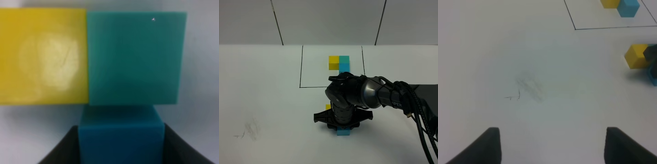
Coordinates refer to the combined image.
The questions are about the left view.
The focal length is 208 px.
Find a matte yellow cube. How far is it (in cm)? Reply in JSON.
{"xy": [43, 56], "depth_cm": 8.3}
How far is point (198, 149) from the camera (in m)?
0.10
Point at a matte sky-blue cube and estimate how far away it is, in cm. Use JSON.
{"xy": [121, 135], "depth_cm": 10.0}
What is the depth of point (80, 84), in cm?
8.6
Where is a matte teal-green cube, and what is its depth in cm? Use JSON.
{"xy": [135, 58], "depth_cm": 8.4}
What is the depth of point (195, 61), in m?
0.13
